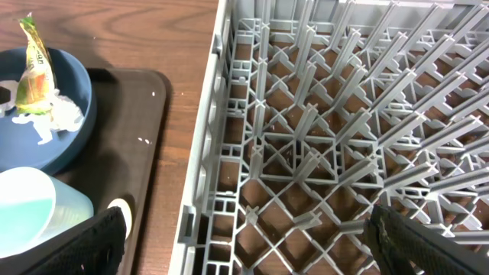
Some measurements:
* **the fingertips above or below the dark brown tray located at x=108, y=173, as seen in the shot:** Below
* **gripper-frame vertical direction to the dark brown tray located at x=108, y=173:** Down
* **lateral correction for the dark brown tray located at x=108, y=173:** Left 7 in
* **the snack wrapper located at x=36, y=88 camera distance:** 12 in
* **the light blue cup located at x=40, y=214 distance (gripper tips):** 11 in
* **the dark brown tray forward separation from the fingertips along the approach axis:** 8 in
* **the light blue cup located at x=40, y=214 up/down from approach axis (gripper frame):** Down 5 in
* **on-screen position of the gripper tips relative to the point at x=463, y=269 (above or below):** Above
